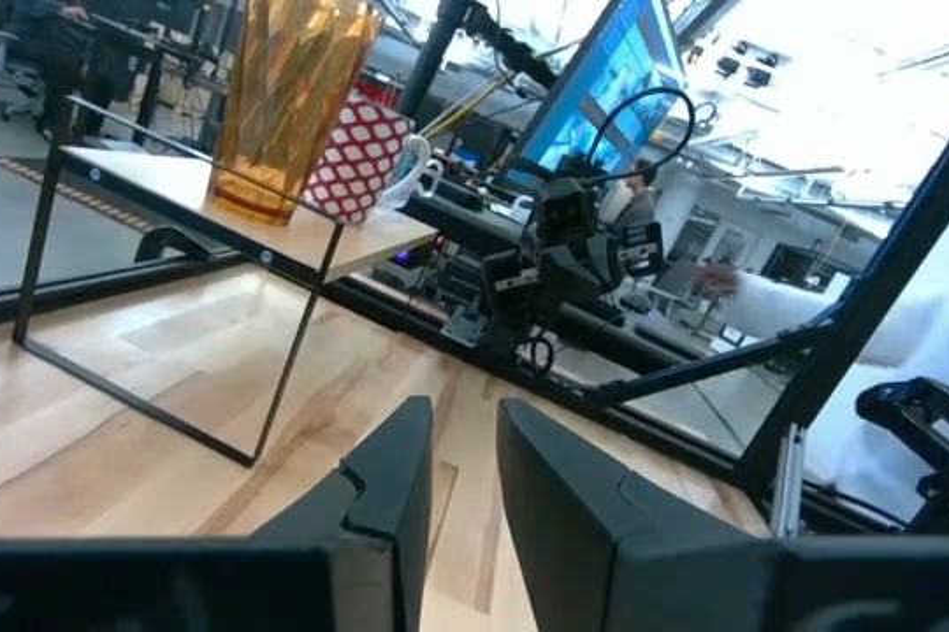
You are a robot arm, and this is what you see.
**Question:** How far in front of the tool tip does the amber tumbler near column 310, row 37 sit along the tool axis, ignoring sideways offset, in cm?
**Answer:** 29.8

**Question:** Should the jaws be shifted right to match up with the black frame rail near column 185, row 218? Answer yes or no.
**Answer:** no

**Question:** From the tips of the fingers, how far forward along the approach axis is the black frame rail near column 185, row 218, in cm?
**Answer:** 28.6

**Question:** The amber tumbler - up or down from the gripper axis in the wrist image?
**Answer:** up

**Question:** From the wrist camera view, is the amber tumbler on the gripper's left side? Answer yes or no.
**Answer:** yes

